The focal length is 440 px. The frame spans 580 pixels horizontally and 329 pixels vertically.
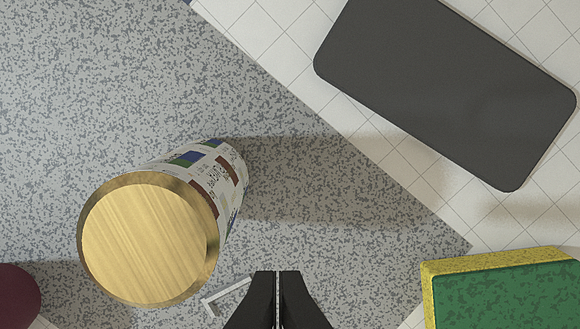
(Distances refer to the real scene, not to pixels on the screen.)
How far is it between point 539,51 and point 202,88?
0.217 metres

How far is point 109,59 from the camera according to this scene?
0.915ft

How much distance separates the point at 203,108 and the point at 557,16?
0.762ft

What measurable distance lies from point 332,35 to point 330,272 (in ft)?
0.514

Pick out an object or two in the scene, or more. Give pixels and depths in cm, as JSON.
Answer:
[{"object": "sponge", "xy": [503, 290], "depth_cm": 27.1}, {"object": "hex key", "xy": [221, 293], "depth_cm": 29.8}, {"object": "phone", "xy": [446, 86], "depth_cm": 27.5}, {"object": "can", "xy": [162, 224], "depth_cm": 15.7}]

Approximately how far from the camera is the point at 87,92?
28.2 centimetres

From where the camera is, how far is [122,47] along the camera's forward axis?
278mm

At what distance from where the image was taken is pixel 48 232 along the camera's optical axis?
0.296 meters

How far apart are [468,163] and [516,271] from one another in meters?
0.072

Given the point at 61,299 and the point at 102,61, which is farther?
the point at 61,299

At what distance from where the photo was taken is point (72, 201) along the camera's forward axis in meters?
0.293

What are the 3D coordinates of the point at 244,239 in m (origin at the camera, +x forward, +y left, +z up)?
(0.297, 0.031, -0.051)

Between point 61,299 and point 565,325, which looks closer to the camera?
point 565,325

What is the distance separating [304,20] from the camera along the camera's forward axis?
27.7cm

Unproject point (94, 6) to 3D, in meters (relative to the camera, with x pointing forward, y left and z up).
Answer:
(0.274, 0.122, 0.098)

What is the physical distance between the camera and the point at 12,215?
0.964 ft

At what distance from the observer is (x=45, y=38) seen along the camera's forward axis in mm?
276

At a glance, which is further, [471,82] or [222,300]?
[222,300]
